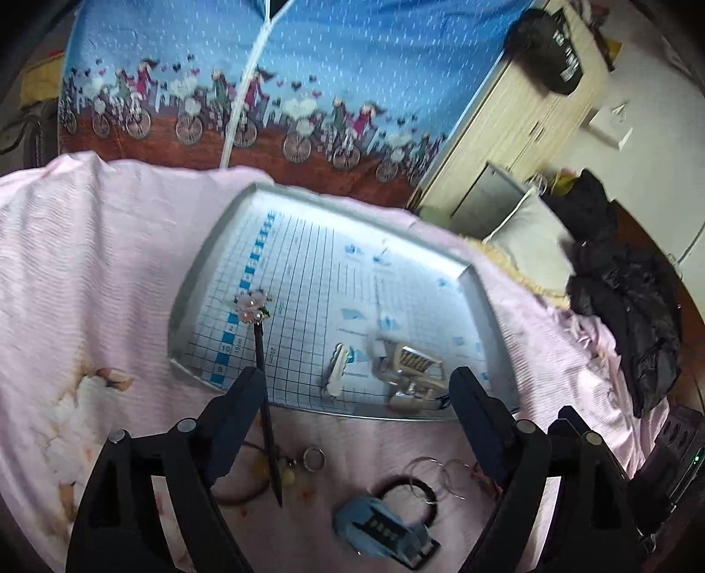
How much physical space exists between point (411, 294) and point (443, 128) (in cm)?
86.3

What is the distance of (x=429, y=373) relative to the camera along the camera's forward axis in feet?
0.747

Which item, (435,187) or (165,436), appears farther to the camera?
(435,187)

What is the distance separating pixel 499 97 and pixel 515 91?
9.3 cm

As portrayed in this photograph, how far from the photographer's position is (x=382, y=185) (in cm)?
99.3

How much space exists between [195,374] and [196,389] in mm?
14

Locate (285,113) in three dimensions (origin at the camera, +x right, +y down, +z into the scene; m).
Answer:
(-0.204, -0.548, 0.653)

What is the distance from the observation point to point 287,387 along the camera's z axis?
20.0 cm

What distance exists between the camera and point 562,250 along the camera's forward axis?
0.685 metres

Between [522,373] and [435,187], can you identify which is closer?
[522,373]

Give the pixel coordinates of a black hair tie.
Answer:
[410,496]

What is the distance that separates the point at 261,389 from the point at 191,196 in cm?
29.6

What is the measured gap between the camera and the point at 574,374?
1.162 feet

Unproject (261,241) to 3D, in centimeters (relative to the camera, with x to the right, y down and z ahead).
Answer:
(-10.2, -6.1, 28.1)

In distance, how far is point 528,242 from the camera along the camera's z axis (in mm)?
713

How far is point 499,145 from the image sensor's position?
95.5 centimetres

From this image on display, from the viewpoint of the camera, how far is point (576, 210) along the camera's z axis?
0.743m

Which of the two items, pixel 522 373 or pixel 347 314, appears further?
pixel 522 373
